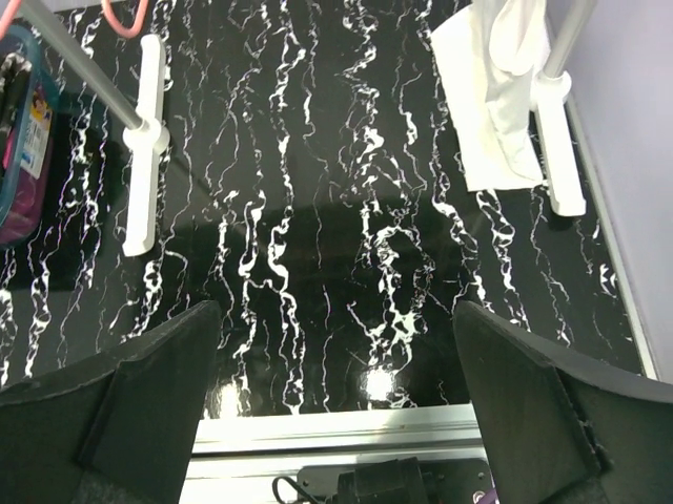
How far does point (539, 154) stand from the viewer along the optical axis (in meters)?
0.520

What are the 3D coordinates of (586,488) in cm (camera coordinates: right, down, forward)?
(4.4, 4.2, 7.3)

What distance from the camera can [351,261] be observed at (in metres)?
0.512

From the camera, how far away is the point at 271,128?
591 millimetres

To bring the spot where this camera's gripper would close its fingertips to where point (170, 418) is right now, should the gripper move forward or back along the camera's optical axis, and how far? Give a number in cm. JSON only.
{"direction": "back", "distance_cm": 4.5}

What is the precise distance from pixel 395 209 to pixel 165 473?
1.490ft

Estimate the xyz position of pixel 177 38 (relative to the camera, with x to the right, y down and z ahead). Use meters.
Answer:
(-0.270, -0.361, 0.673)

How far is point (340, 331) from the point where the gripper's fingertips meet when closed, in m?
0.345

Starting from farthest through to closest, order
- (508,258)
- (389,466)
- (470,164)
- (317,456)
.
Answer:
(470,164) > (508,258) > (317,456) > (389,466)

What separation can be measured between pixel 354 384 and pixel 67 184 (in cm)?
51.2

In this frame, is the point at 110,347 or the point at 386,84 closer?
the point at 110,347

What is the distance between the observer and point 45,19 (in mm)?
403

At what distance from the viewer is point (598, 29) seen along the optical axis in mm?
493

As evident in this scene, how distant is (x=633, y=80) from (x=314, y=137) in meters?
0.379

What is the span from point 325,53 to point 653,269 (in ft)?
1.694

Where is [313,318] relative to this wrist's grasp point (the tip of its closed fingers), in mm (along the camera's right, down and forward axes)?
(-30, 55, 346)

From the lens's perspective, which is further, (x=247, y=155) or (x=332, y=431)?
(x=247, y=155)

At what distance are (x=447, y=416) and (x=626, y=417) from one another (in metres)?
0.414

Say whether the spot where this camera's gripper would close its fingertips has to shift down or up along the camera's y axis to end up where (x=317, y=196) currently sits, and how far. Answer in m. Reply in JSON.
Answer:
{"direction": "up", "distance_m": 0.098}

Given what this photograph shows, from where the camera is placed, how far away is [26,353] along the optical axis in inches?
20.81

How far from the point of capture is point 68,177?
0.610 metres

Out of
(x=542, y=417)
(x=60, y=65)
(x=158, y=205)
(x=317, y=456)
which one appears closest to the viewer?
(x=542, y=417)

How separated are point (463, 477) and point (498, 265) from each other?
235 mm

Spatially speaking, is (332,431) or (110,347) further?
(110,347)

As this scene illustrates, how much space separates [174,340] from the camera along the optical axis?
0.351ft

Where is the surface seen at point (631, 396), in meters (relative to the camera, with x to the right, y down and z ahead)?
(0.044, 0.021, 0.061)

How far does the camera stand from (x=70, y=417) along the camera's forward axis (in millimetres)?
66
